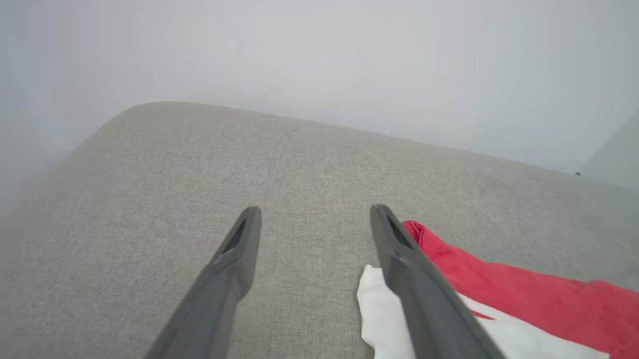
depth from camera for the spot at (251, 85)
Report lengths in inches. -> 21.3 inches
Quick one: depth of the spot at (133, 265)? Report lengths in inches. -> 8.8 inches
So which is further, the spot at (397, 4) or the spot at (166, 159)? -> The spot at (397, 4)
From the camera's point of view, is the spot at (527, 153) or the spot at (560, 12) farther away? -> The spot at (527, 153)
